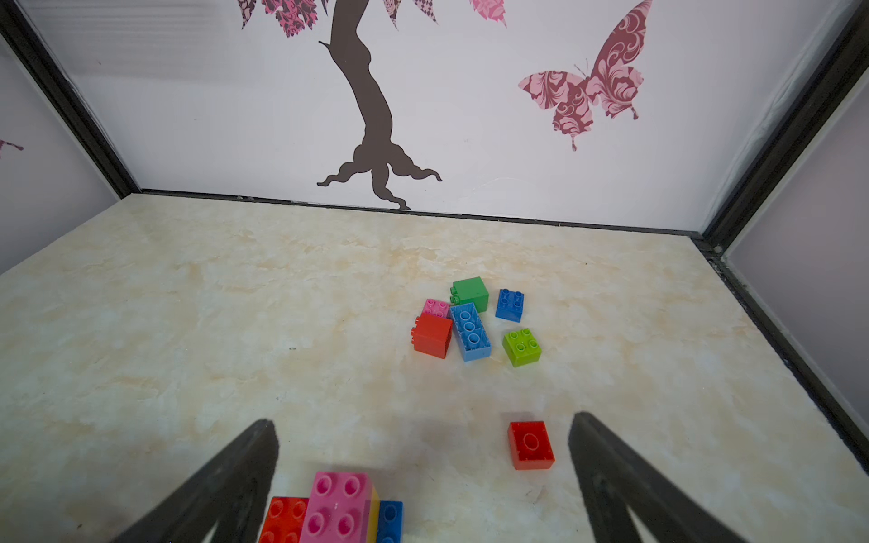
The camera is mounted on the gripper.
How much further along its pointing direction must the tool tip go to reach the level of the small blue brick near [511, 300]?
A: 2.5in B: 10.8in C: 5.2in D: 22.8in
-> B
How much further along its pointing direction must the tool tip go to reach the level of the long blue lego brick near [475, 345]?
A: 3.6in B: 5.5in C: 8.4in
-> C
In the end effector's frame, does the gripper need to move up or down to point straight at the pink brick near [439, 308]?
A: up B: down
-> B
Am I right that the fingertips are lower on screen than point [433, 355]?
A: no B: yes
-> B
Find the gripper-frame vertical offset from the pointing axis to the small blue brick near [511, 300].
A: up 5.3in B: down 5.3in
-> B
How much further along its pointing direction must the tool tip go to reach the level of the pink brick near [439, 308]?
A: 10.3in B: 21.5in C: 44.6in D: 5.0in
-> A
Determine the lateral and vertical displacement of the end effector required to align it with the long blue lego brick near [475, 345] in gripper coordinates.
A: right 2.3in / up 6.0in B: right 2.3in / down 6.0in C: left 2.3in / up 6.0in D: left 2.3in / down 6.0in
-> B
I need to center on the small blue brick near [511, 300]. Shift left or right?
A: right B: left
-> A
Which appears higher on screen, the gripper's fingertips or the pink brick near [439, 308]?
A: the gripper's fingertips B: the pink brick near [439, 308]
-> B
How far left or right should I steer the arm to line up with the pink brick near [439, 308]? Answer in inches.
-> Right 0.7in.
